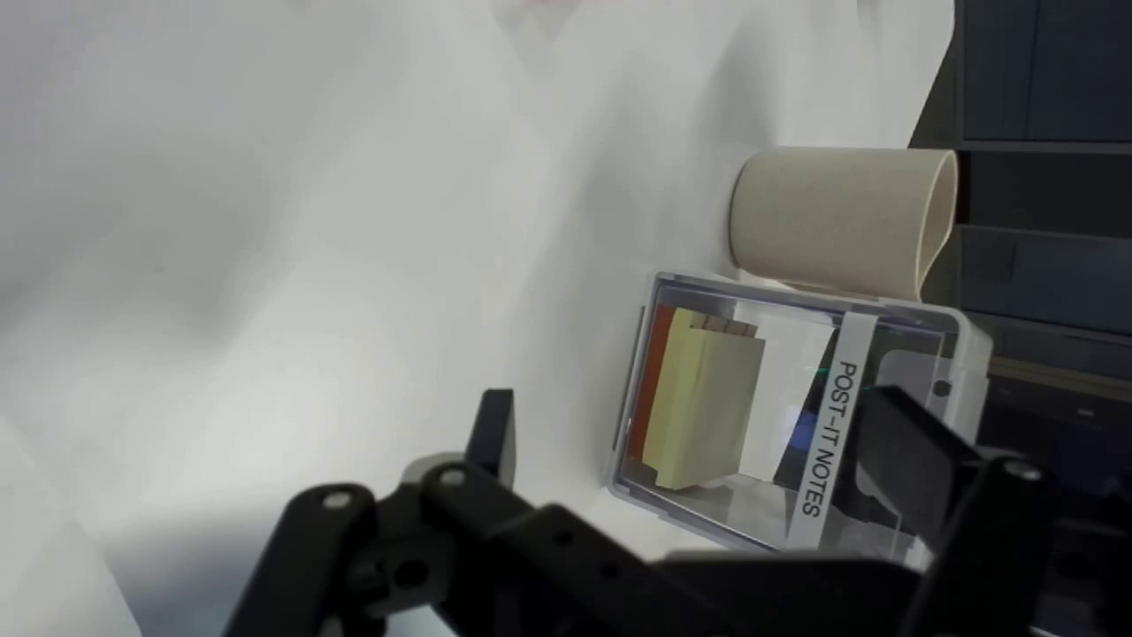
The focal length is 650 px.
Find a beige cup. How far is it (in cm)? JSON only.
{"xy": [843, 211], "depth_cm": 33.1}
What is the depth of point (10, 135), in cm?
12.4
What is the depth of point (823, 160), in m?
0.350
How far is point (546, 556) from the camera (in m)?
0.088
